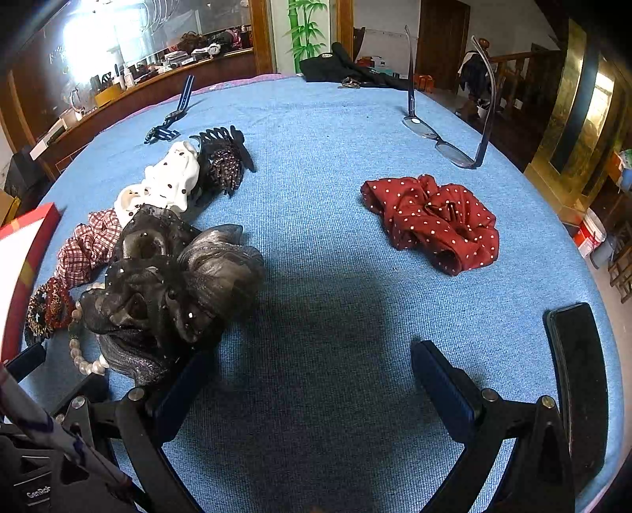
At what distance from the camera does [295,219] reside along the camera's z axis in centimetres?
16.6

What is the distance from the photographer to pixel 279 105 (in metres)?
0.309

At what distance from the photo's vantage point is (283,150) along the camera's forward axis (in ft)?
0.728

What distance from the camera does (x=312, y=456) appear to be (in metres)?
0.087

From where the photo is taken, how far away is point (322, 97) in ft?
1.086

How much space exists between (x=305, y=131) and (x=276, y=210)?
5.56 inches

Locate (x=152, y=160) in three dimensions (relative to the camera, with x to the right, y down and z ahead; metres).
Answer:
(-0.211, -0.149, 0.245)

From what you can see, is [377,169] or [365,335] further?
[377,169]

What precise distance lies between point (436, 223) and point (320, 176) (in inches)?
4.55

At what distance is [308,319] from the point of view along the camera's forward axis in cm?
12.5

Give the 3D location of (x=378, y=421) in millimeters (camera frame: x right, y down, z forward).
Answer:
(31, 69, 94)

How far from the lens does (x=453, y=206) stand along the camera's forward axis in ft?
0.404

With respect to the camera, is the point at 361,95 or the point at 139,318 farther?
the point at 361,95

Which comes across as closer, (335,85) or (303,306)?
(303,306)

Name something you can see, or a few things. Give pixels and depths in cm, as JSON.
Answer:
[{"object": "red dotted scrunchie", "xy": [435, 221], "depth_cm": 11.2}, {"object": "grey organza scrunchie", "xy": [173, 284], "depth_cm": 8.4}, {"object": "eyeglasses", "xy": [446, 146], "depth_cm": 23.1}]

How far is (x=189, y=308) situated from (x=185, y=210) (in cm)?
9.2

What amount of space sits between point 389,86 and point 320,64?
157mm

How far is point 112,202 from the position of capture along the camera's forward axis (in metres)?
0.202
